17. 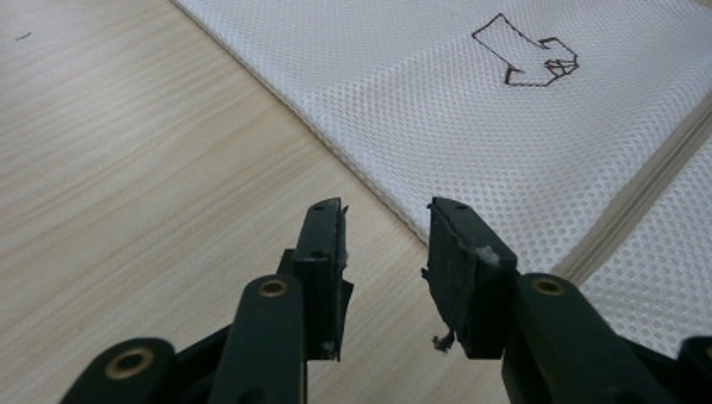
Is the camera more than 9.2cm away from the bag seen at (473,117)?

yes

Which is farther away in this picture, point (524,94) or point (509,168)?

point (524,94)

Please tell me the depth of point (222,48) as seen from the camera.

21.9cm

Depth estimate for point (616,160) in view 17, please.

19.0cm

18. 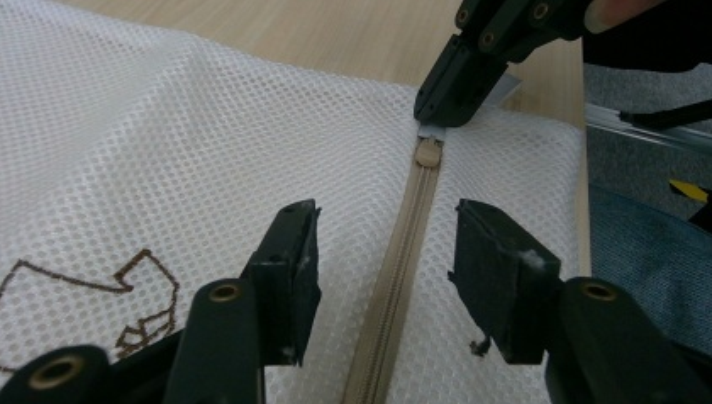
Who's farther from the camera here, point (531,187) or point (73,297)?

point (531,187)

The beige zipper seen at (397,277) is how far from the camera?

14.6cm

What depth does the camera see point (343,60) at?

21.6cm

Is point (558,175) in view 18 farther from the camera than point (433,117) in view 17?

no

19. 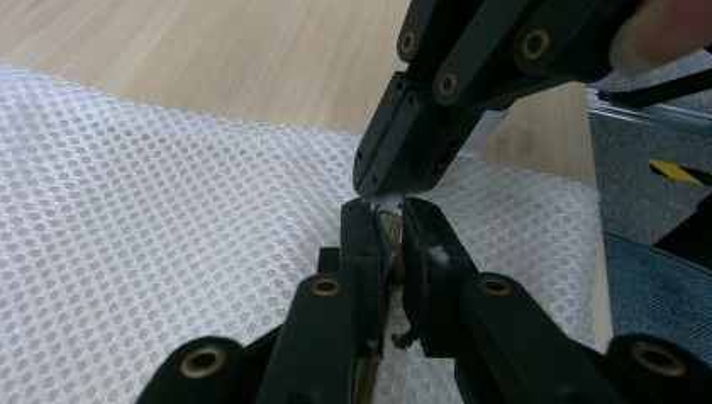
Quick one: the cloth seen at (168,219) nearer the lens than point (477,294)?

no

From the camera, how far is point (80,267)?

11.0cm

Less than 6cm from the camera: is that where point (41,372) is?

no

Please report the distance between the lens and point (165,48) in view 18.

19.8cm

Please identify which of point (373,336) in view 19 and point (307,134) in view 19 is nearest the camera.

point (373,336) in view 19

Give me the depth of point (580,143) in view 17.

19.5cm

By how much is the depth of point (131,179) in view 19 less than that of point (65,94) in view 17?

6.7cm

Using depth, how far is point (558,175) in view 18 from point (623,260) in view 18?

8.4cm

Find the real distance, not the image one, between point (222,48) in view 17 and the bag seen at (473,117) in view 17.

15.2cm

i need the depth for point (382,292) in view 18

14.2cm

